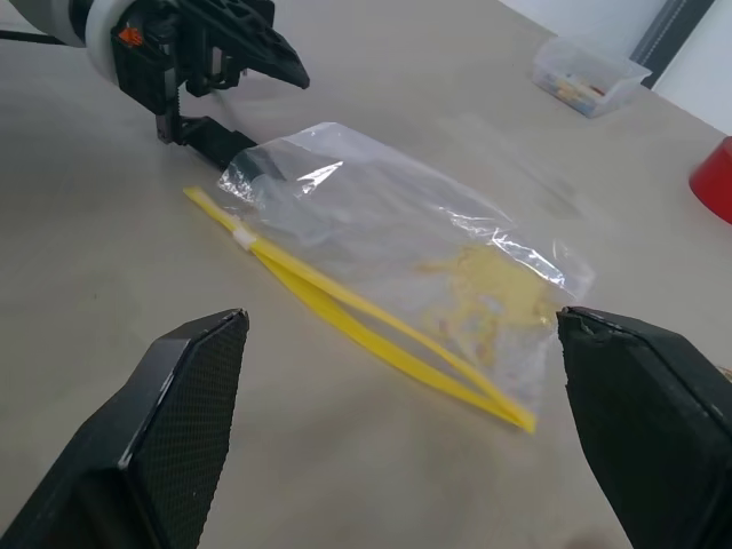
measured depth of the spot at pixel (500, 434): 206 mm
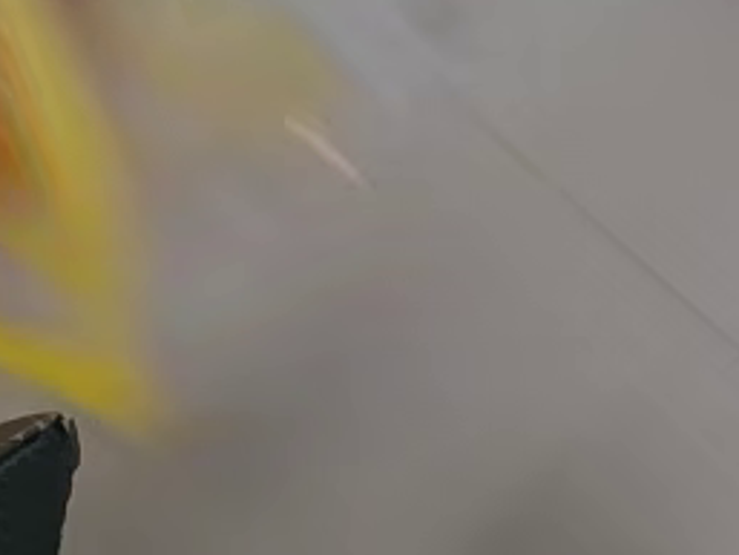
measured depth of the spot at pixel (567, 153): 279 mm
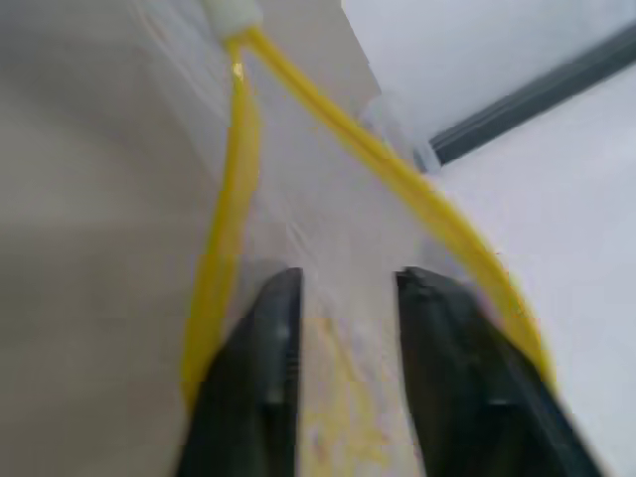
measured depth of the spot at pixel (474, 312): 71 mm
